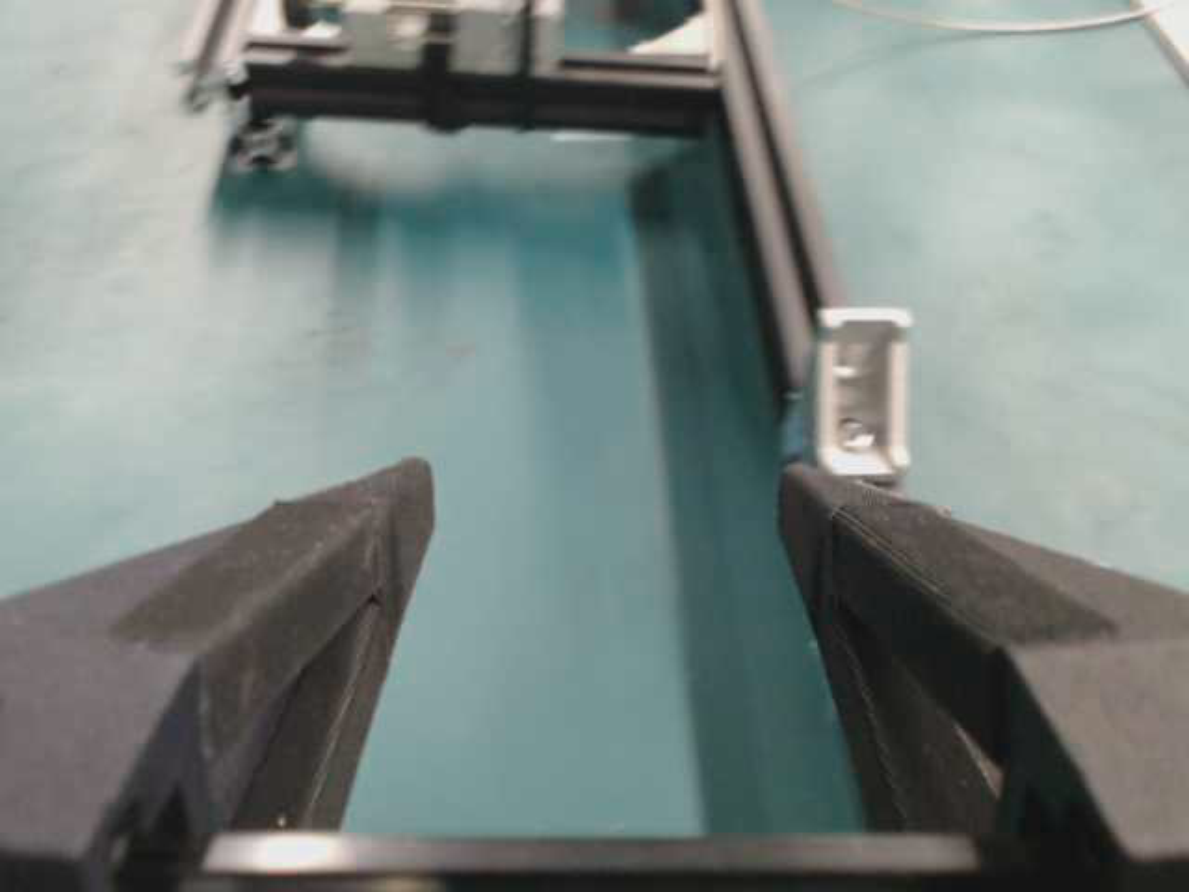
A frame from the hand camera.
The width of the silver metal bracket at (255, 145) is 2.1 centimeters.
